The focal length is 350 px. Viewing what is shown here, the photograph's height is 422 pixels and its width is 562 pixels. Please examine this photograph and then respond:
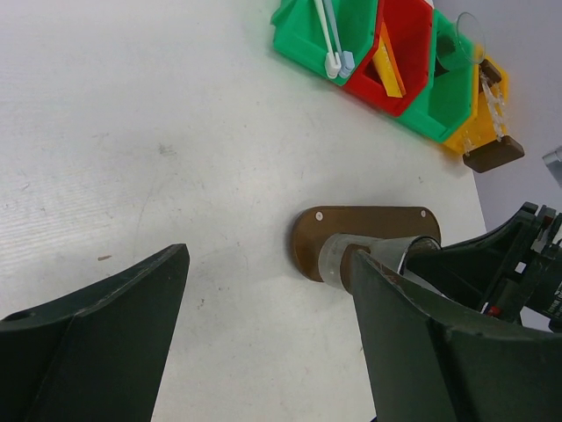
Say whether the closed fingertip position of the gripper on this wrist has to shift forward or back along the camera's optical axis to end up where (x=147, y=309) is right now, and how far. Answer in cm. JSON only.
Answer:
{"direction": "back", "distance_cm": 4.2}

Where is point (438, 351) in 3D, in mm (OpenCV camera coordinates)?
(31, 27, 67)

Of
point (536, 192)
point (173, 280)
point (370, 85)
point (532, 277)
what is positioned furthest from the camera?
point (536, 192)

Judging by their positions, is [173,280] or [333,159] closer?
[173,280]

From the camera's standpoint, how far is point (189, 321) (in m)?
0.38

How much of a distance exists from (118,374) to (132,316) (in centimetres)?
1.5

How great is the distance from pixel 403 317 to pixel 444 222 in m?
0.64

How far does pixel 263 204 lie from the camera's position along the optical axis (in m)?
0.44

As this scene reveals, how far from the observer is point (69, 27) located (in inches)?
13.37

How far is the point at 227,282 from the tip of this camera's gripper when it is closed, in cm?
27.1

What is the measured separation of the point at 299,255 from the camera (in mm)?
434

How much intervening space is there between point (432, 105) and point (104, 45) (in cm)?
55.0

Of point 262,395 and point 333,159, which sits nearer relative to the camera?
point 262,395

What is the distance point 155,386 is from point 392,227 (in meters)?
0.47

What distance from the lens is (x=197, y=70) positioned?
0.41m

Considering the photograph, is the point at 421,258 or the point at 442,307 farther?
the point at 421,258

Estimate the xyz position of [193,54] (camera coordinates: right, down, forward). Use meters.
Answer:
(-0.102, -0.191, 0.408)

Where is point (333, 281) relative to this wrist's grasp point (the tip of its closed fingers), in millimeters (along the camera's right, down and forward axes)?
(64, 56, 230)

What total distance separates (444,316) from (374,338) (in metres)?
0.04

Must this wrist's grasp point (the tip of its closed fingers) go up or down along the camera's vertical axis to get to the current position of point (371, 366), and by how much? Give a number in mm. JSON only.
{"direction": "down", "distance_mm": 35}

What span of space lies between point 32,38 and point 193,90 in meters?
0.16

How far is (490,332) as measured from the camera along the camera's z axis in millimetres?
64

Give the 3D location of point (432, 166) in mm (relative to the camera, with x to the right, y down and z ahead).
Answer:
(288, -91, 646)

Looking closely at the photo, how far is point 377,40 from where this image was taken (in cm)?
46.6

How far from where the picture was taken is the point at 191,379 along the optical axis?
374 millimetres

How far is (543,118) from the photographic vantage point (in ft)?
2.11

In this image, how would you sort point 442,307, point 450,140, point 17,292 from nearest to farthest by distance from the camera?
point 442,307 < point 17,292 < point 450,140
